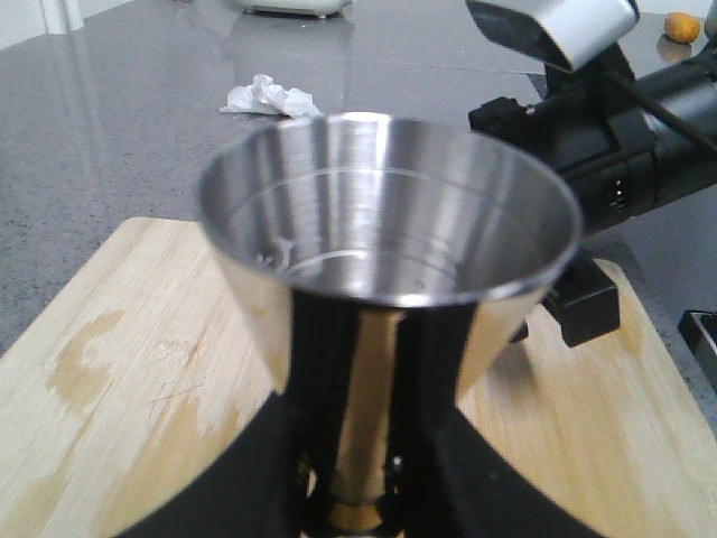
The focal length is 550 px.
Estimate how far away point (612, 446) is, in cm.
20.1
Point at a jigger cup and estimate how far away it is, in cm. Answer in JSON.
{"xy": [389, 247], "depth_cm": 9.3}
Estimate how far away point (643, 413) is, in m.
0.215
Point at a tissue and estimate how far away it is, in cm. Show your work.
Pixel: (260, 98)
Opposite edges: (229, 92), (311, 98)
Apparent size = √((311 - 229)² + (98 - 92)²) = 82 px
Physical size ≈ 7.8 cm
Distance from the camera = focal length · physical size / apparent size = 550 · 7.8 / 82 = 52.3 cm
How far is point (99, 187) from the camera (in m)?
0.379
